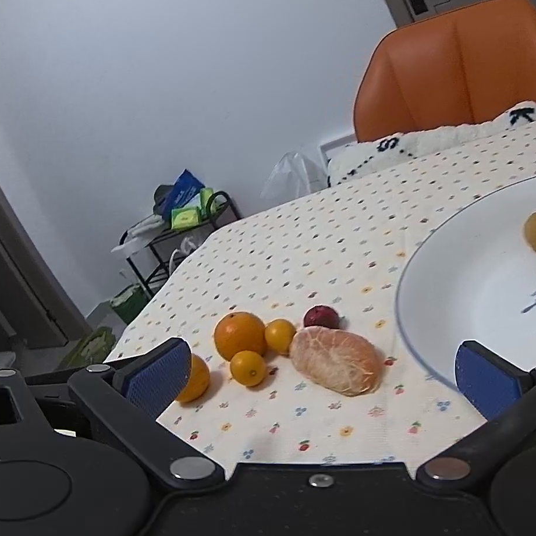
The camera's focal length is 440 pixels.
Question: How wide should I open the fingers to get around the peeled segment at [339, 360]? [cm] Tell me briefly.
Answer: Width-wise, the peeled segment at [339, 360] comes in at 3.7 cm.

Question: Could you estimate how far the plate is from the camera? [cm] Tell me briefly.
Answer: Measured from the camera, the plate is 27.2 cm away.

